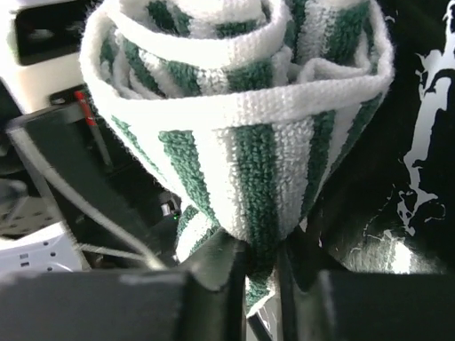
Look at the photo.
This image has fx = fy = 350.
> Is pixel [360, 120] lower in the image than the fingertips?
no
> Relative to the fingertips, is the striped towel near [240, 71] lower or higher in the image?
higher
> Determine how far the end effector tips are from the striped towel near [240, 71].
87mm
